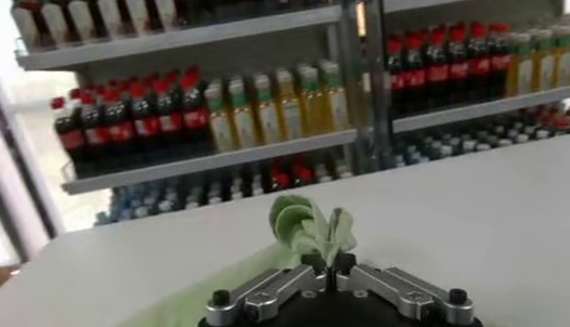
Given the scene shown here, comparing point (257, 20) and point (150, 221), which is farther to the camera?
point (257, 20)

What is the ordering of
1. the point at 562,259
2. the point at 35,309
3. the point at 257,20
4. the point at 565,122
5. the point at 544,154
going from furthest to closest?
the point at 565,122 → the point at 257,20 → the point at 544,154 → the point at 35,309 → the point at 562,259

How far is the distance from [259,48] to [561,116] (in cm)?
113.7

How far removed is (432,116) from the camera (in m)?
1.102

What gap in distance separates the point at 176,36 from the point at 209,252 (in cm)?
75.2

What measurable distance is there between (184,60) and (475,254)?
1.216 m

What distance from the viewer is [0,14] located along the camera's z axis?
1509mm

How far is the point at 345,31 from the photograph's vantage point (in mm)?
1007

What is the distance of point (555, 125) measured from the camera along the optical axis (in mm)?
1178

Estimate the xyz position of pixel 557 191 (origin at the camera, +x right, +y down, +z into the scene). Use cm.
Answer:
(35.0, 3.5, 43.5)

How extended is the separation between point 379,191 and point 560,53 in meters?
1.027

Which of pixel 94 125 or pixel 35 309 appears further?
pixel 94 125

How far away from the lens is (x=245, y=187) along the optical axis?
48.09 inches

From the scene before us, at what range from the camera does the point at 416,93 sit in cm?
111.3

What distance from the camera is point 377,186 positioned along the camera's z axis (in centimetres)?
53.4

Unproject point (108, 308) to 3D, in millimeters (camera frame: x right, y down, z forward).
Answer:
(-184, 152, 380)

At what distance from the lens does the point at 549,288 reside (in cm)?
29.4
